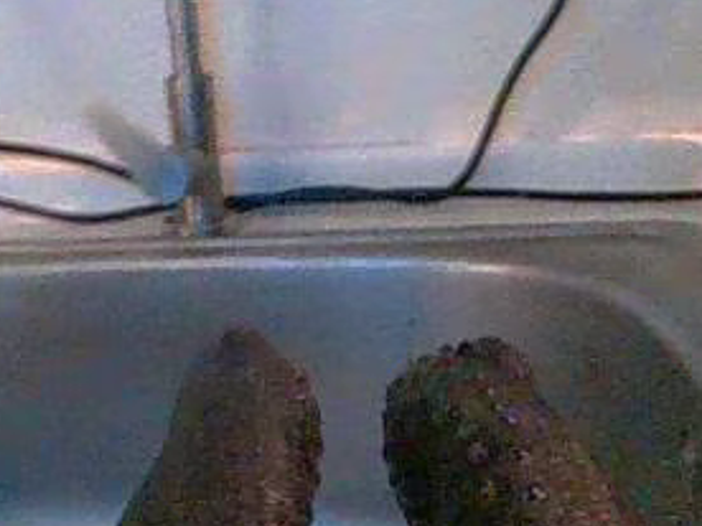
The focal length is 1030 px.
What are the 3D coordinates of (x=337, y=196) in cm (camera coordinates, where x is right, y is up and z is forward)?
(-1.0, 4.0, 62.3)

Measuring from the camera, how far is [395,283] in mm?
536

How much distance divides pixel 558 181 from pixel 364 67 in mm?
133

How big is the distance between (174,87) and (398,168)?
145 mm

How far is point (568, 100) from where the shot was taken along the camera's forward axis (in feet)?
2.003

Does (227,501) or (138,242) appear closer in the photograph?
(227,501)

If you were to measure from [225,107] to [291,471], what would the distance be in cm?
56.0

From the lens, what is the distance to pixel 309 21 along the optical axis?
60.6 centimetres

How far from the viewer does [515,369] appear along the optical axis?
0.306 ft

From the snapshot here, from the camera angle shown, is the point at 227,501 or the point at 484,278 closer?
the point at 227,501

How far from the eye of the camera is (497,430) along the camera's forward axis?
83mm

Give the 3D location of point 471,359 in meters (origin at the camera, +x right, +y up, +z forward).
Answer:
(0.011, -0.009, 0.095)

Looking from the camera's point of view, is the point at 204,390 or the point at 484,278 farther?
the point at 484,278

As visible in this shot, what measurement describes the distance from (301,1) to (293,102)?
0.197 feet

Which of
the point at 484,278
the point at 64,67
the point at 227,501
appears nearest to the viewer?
the point at 227,501

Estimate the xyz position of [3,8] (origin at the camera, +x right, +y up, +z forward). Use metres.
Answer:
(-0.209, 0.153, 0.606)

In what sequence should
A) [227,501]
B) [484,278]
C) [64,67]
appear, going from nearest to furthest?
[227,501], [484,278], [64,67]

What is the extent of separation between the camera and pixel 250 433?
0.267 ft

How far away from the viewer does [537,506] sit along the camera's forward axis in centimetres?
7.4

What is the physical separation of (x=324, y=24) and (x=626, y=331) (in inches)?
10.53

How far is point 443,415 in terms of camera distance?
0.295 feet

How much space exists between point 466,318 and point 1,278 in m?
0.254

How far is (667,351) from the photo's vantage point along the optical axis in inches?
16.13
